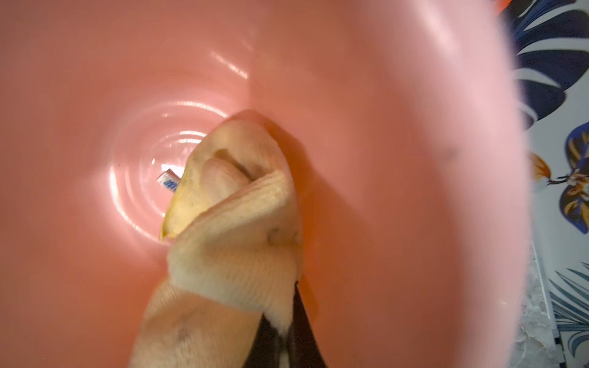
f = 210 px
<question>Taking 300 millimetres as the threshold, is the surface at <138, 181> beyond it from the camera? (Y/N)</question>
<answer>N.</answer>
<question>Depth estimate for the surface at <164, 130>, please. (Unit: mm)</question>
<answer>The distance from the camera to the surface at <164, 130> is 114 millimetres.</answer>
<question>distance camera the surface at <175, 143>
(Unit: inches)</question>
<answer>Relative to the camera, the surface at <175, 143> sits at a depth of 4.6 inches.</answer>
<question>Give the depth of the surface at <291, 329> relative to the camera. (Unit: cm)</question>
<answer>The surface at <291, 329> lies at roughly 6.5 centimetres from the camera.</answer>
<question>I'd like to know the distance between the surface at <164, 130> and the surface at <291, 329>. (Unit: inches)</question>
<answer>Going straight from the surface at <164, 130> to the surface at <291, 329> covers 4.3 inches.</answer>
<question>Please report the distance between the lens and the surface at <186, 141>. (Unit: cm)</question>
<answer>The camera sees the surface at <186, 141> at a depth of 11.6 centimetres.</answer>
